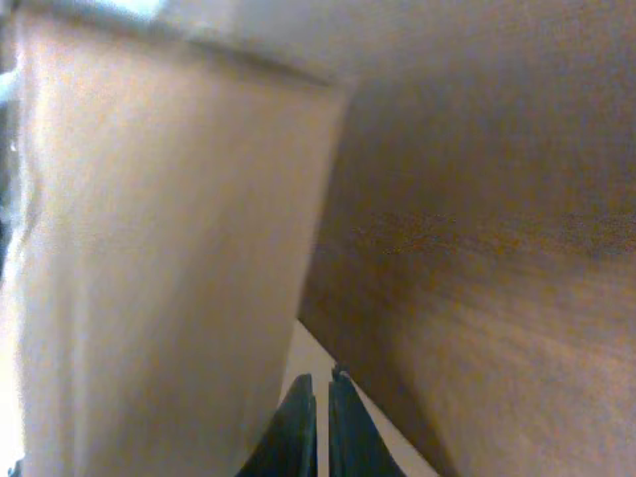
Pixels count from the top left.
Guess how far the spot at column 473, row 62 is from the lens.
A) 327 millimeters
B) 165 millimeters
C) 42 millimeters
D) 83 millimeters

B

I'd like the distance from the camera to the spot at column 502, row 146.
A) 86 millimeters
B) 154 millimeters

B

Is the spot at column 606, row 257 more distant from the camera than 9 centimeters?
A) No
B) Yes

B

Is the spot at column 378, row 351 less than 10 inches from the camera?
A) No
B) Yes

B

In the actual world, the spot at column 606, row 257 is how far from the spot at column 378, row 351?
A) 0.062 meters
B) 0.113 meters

B

